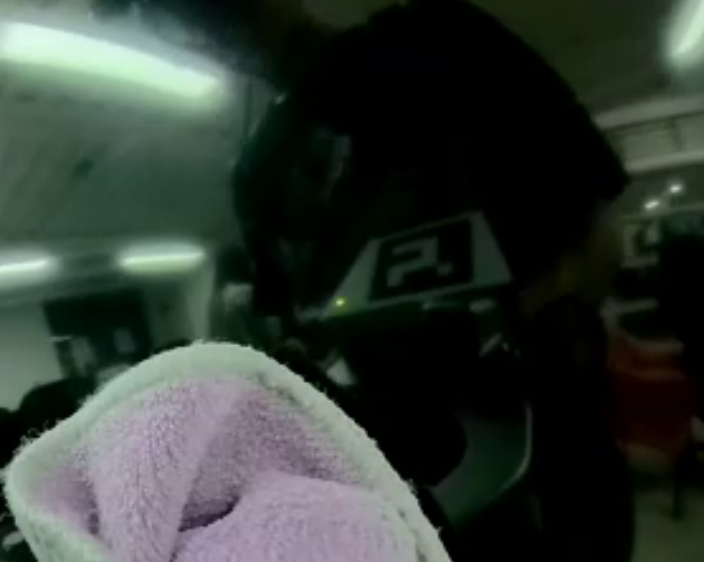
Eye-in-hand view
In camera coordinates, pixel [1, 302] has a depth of 5 in.
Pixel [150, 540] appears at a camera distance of 2 in.
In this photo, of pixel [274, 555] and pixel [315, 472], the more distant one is pixel [315, 472].
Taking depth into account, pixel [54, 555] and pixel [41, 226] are 5 in apart.
